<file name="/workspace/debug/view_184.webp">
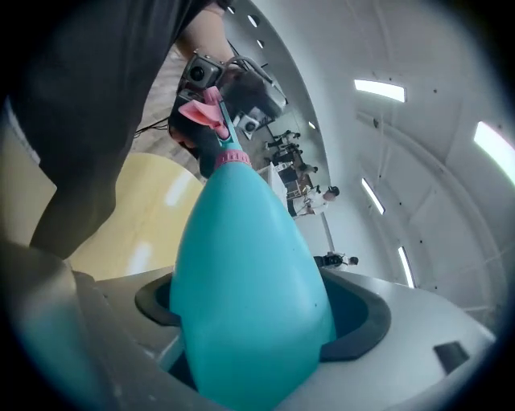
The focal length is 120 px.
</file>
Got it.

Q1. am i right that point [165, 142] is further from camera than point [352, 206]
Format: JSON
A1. {"answer": false}

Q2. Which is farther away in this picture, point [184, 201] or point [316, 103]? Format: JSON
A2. {"answer": "point [316, 103]"}

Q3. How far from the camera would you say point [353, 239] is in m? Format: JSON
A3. {"answer_m": 3.82}

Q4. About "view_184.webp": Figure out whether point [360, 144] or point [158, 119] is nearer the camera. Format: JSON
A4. {"answer": "point [158, 119]"}

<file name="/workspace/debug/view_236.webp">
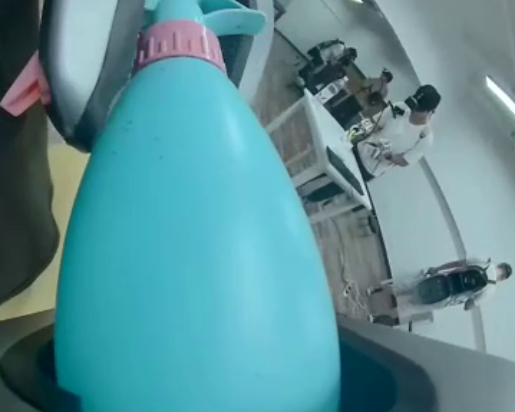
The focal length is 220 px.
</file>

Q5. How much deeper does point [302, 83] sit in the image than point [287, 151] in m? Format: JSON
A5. {"answer_m": 1.71}

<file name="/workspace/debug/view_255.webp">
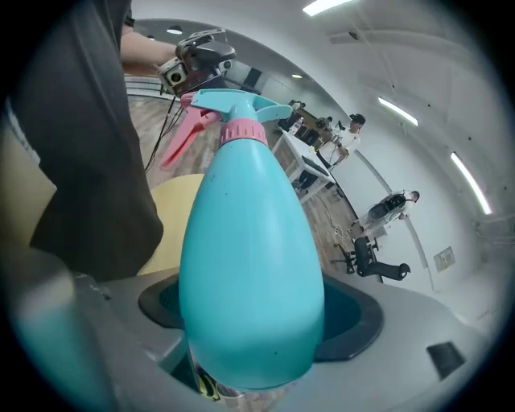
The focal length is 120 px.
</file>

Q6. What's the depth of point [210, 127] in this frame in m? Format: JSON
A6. {"answer_m": 2.45}

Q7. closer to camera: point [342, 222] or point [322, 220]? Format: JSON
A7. {"answer": "point [322, 220]"}

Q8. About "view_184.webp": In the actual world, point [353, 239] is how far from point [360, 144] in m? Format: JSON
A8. {"answer_m": 3.59}

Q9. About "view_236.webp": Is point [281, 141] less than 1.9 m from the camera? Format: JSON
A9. {"answer": false}

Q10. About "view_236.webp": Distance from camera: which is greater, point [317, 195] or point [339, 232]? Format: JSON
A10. {"answer": "point [339, 232]"}

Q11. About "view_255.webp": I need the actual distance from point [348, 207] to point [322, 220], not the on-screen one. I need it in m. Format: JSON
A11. {"answer_m": 2.69}

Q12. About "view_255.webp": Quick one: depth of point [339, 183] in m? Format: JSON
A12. {"answer_m": 4.49}

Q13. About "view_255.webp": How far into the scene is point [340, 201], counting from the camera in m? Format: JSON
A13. {"answer_m": 3.94}

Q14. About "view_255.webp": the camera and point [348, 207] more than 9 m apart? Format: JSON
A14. {"answer": false}

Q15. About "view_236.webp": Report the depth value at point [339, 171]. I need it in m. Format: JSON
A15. {"answer_m": 1.45}

